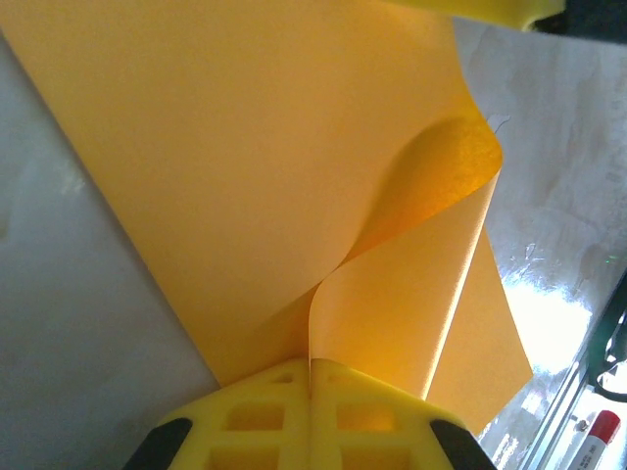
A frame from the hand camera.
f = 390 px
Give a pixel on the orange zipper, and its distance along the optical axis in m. The camera can't see the orange zipper from here.
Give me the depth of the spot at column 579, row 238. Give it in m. Approximately 0.220 m.
